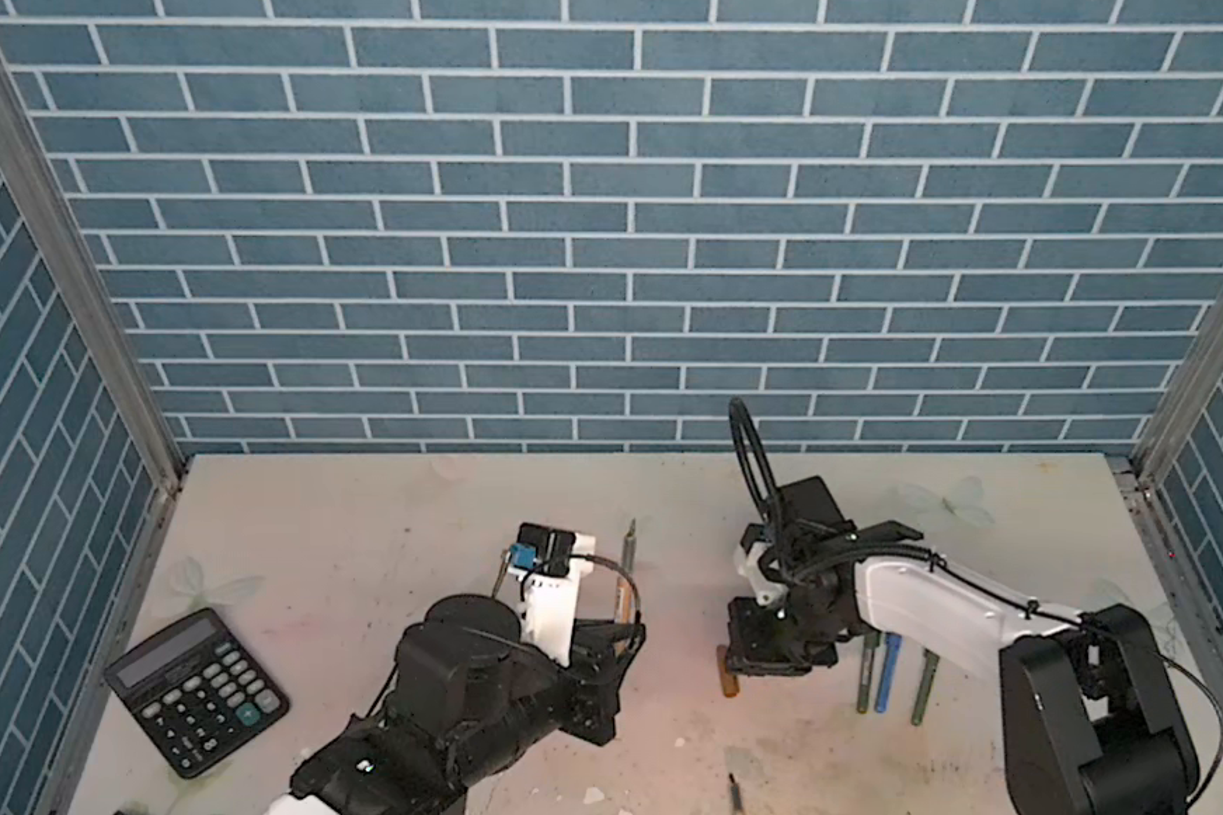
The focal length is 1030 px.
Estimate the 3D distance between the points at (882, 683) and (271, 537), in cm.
69.1
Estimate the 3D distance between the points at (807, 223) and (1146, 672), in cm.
58.5
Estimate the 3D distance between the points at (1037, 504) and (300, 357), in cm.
86.9
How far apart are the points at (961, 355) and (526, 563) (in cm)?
69.1
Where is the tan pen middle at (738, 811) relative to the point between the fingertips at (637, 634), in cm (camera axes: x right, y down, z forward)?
9.5, 17.6, 17.2
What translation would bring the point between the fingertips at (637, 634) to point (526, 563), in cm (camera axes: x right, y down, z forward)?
-7.3, -5.5, -11.3
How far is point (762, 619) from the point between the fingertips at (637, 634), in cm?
19.6
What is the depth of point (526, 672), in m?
0.678
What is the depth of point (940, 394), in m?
1.193
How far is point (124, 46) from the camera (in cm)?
89.4
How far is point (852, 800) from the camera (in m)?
0.968
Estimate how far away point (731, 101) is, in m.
0.930
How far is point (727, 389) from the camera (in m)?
1.181
